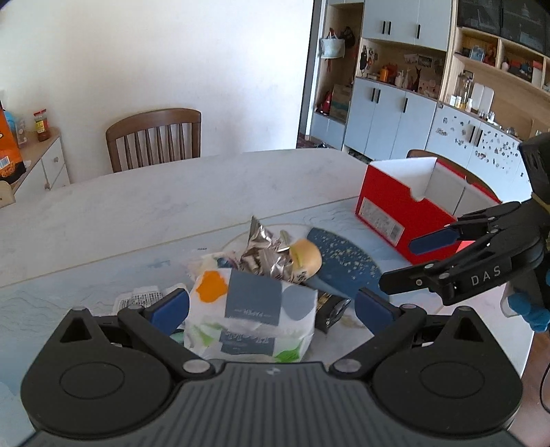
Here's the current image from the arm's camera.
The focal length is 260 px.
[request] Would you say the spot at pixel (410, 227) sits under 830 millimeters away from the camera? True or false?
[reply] true
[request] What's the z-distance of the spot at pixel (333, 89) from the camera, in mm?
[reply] 2644 millimeters
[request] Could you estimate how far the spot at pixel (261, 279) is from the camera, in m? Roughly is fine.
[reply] 0.22 meters
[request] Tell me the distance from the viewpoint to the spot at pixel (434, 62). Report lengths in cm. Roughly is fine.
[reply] 171 centimeters
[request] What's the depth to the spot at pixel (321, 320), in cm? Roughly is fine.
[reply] 25 centimeters
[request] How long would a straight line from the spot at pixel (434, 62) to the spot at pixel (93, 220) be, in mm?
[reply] 2795 millimeters
